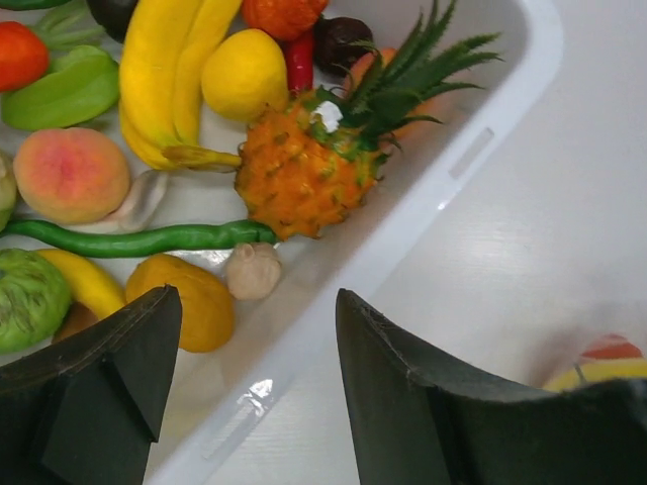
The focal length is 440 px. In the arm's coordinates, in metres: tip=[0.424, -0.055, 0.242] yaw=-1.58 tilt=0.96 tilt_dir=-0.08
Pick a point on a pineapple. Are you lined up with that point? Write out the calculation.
Pineapple: at (309, 164)
Where the gripper would land if lowered straight down: (242, 285)
Gap right in the picture ≈ 0.041 m
Gap up in the picture ≈ 0.079 m
Picture right, in the arm's axes = (cos(yaw), sin(yaw)) = (cos(-1.58), sin(-1.58)) = (-0.009, -1.000)
Picture up, in the arm's axes = (-sin(yaw), cos(yaw)) = (1.000, -0.009)
Move = gap right · picture right + gap up · picture up = 0.041 · (-0.009, -1.000) + 0.079 · (1.000, -0.009) = (0.079, -0.042) m
New position = tip + move = (0.424, -0.055) + (0.079, -0.042) = (0.503, -0.097) m
Length of the move = √(0.079² + (-0.042)²) = 0.089 m
Lined up (within 0.02 m)? 0.089 ≥ 0.02, so no
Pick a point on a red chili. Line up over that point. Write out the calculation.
Red chili: at (300, 47)
Where the gripper would land if lowered straight down: (242, 285)
Gap right in the picture ≈ 0.046 m
Gap up in the picture ≈ 0.193 m
Picture right, in the arm's axes = (cos(yaw), sin(yaw)) = (cos(-1.58), sin(-1.58)) = (-0.009, -1.000)
Picture up, in the arm's axes = (-sin(yaw), cos(yaw)) = (1.000, -0.009)
Move = gap right · picture right + gap up · picture up = 0.046 · (-0.009, -1.000) + 0.193 · (1.000, -0.009) = (0.193, -0.048) m
New position = tip + move = (0.424, -0.055) + (0.193, -0.048) = (0.617, -0.103) m
Length of the move = √(0.193² + (-0.048)²) = 0.199 m
Lined up to begin with (within 0.02 m)? 0.199 ≥ 0.02, so no
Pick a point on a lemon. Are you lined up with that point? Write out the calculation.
Lemon: at (244, 75)
Where the gripper would land if lowered straight down: (242, 285)
Gap right in the picture ≈ -0.001 m
Gap up in the picture ≈ 0.150 m
Picture right, in the arm's axes = (cos(yaw), sin(yaw)) = (cos(-1.58), sin(-1.58)) = (-0.009, -1.000)
Picture up, in the arm's axes = (-sin(yaw), cos(yaw)) = (1.000, -0.009)
Move = gap right · picture right + gap up · picture up = -0.001 · (-0.009, -1.000) + 0.150 · (1.000, -0.009) = (0.150, 0.000) m
New position = tip + move = (0.424, -0.055) + (0.150, 0.000) = (0.574, -0.055) m
Length of the move = √(0.150² + 0.000²) = 0.150 m
Lined up (within 0.02 m)? 0.150 ≥ 0.02, so no
